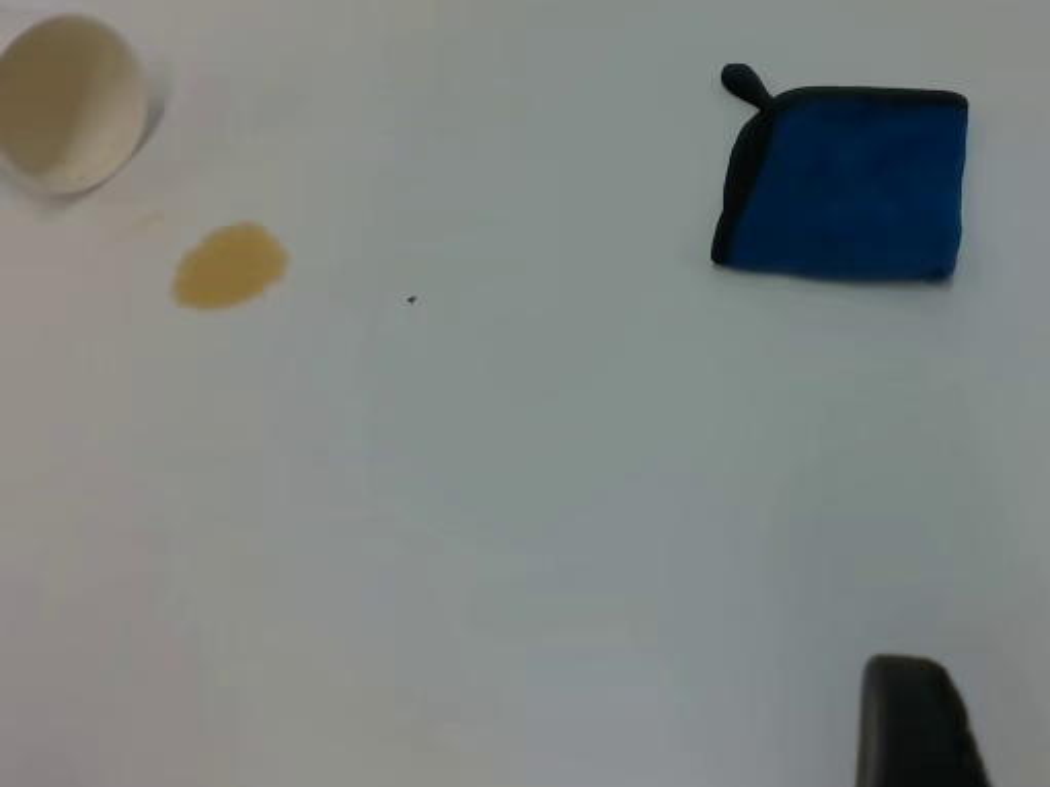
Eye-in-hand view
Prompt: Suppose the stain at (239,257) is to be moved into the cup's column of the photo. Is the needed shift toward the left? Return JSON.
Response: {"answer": "yes"}

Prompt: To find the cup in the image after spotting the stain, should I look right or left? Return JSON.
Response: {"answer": "left"}

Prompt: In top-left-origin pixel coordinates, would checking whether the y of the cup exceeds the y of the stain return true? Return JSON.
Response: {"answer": "no"}

